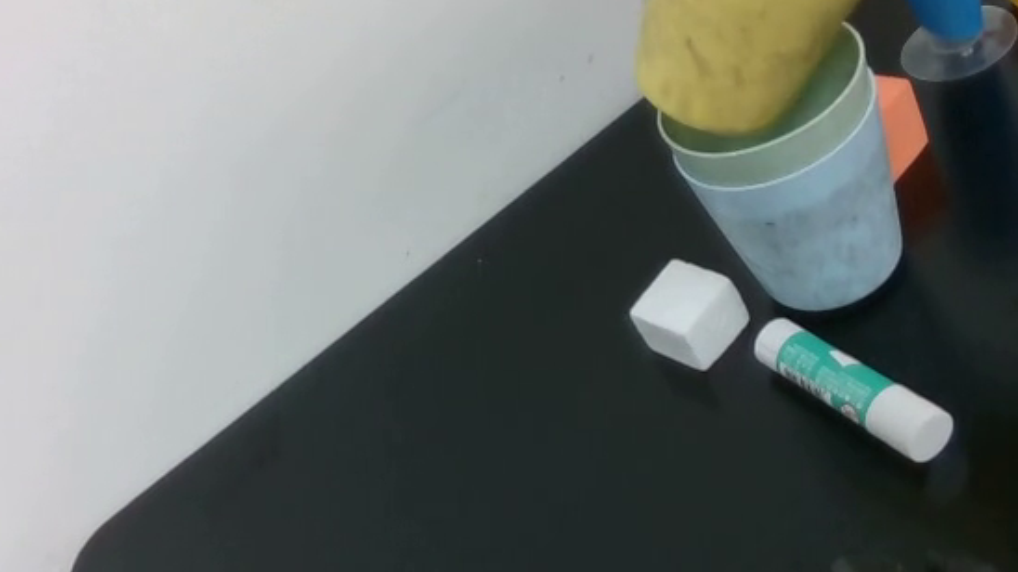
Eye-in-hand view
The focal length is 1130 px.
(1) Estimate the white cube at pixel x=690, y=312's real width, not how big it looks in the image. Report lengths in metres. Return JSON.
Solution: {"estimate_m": 0.043}
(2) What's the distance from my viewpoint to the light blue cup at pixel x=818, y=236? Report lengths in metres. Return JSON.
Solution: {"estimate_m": 0.443}
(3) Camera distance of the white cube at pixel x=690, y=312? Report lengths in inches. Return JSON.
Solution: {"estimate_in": 19.0}
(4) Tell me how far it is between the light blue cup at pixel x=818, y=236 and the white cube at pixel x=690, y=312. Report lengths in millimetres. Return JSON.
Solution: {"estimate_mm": 65}
